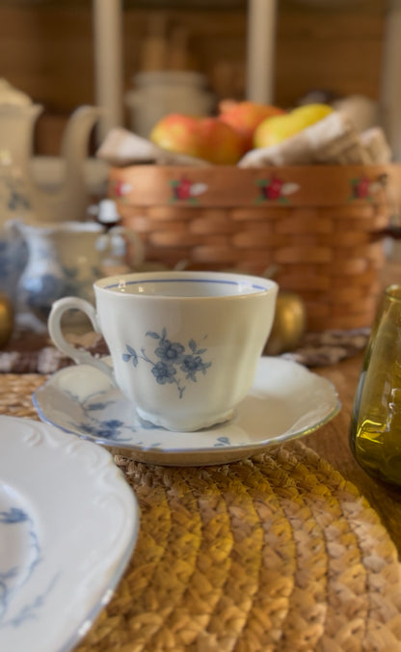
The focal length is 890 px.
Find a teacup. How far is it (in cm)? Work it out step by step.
Location: (177, 340)
Edges: (50, 331), (262, 346)
Apparent size = √((262 - 50)² + (346 - 331)²) = 213 px
True size ≈ 11.1 cm
Distance = focal length · true size / apparent size = 890 · 11.1 / 213 = 46.4 cm
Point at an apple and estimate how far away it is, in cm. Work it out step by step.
Location: (198, 138)
Edges: (153, 127), (241, 149)
Apparent size = √((241 - 153)² + (149 - 127)²) = 91 px
True size ≈ 7.1 cm
Distance = focal length · true size / apparent size = 890 · 7.1 / 91 = 69.4 cm
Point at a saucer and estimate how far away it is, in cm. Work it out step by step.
Location: (221, 444)
Edges: (39, 415), (336, 412)
Apparent size = √((336 - 39)² + (415 - 412)²) = 297 px
True size ≈ 16.1 cm
Distance = focal length · true size / apparent size = 890 · 16.1 / 297 = 48.2 cm
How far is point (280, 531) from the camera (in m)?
0.410
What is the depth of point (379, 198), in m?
0.686
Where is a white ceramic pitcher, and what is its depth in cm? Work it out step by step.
Location: (69, 260)
Edges: (18, 285), (133, 232)
Apparent size = √((133 - 18)² + (285 - 232)²) = 127 px
True size ≈ 9.3 cm
Distance = focal length · true size / apparent size = 890 · 9.3 / 127 = 65.2 cm
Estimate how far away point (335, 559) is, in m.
0.398
